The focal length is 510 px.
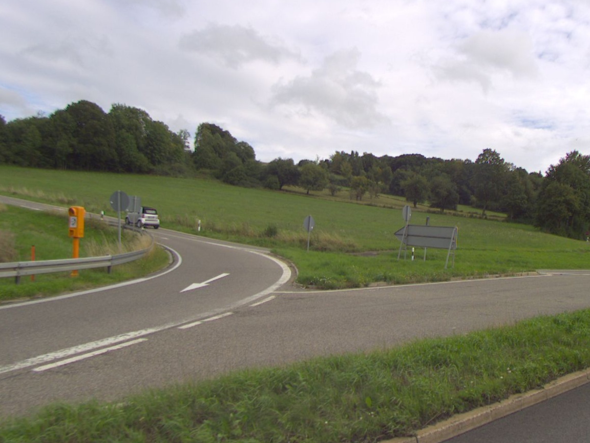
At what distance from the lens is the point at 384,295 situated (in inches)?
531

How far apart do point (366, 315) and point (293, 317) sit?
4.93ft

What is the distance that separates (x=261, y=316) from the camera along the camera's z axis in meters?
9.61

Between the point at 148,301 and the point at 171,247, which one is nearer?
the point at 148,301

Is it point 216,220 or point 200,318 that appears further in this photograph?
point 216,220

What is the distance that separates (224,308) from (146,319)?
1.94 m

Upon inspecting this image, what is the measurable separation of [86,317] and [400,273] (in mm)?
10765

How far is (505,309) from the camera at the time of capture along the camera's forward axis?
431 inches

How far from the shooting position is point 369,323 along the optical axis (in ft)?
29.4

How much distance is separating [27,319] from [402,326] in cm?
659

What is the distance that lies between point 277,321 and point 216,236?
29.3 meters

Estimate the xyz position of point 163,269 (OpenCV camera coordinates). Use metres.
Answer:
(-4.80, 1.71, 18.86)

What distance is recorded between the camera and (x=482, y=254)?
111ft

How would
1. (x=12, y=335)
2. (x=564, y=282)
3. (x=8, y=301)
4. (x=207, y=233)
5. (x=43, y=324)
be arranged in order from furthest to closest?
1. (x=207, y=233)
2. (x=564, y=282)
3. (x=8, y=301)
4. (x=43, y=324)
5. (x=12, y=335)

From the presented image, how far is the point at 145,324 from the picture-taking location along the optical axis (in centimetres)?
860

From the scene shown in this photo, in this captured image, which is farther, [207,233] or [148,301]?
[207,233]

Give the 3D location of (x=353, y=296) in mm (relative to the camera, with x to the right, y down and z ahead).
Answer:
(1554, 1883, 13263)

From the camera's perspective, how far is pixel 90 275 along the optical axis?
48.1ft

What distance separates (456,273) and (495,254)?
54.4 ft

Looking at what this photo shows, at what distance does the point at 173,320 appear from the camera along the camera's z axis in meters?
9.04

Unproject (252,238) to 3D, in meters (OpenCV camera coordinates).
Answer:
(-3.04, 1.17, 36.67)

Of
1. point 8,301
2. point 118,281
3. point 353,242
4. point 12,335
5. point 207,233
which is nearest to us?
point 12,335

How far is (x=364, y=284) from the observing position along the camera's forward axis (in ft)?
52.4
